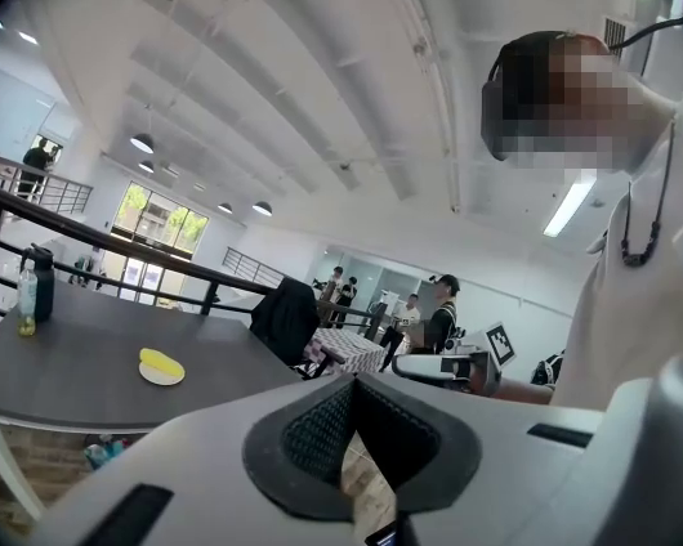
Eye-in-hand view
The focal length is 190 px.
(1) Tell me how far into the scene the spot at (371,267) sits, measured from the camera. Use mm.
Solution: The camera is 5259 mm from the spot at (371,267).
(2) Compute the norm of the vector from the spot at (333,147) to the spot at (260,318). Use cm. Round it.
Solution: Estimated: 382 cm.
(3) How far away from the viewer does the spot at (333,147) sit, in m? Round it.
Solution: 3.71 m, roughly.
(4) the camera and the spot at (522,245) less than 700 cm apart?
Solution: yes
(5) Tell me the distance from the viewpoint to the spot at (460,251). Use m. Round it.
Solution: Its depth is about 3.48 m.
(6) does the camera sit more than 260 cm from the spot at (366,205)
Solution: yes
